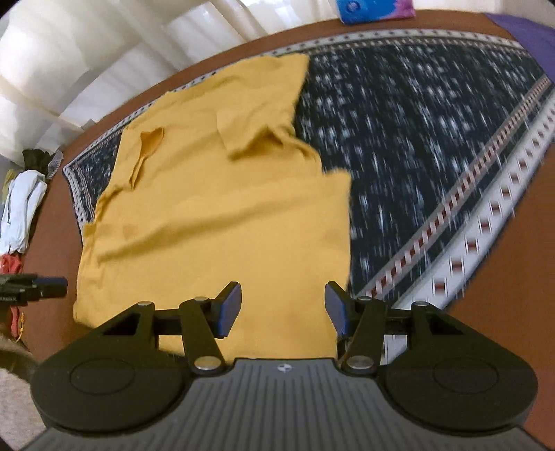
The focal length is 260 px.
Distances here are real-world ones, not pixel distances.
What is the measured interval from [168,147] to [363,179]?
0.892 ft

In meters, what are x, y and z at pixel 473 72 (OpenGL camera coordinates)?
(0.235, 0.186, -0.209)

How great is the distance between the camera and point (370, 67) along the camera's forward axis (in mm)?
262

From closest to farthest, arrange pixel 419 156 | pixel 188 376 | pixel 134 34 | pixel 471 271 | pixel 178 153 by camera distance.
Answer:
pixel 188 376, pixel 471 271, pixel 419 156, pixel 178 153, pixel 134 34

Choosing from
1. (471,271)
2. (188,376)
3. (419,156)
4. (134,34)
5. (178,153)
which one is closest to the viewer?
(188,376)

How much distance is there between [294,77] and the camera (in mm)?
274

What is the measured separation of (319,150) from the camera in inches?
9.38

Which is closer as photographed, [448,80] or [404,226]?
[404,226]

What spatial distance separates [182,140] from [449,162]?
1.057 ft

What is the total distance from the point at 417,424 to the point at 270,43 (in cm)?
50.7

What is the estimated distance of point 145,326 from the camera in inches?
2.73

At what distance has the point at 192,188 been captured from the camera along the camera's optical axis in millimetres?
277

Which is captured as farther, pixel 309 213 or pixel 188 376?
pixel 309 213

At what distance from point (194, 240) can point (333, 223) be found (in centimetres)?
13.6

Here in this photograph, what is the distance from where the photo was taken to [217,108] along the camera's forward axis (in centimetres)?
32.0

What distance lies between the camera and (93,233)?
0.33m

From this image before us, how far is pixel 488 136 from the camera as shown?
17.8 cm

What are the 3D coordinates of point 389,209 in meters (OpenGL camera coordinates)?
(0.086, 0.013, -0.192)

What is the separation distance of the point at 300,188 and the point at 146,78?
1.819 feet

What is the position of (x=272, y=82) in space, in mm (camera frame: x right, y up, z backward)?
(-10, 178, -288)

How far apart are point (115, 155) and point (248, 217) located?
0.36 meters

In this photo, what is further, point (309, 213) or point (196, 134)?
point (196, 134)

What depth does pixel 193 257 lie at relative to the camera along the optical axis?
0.787 feet
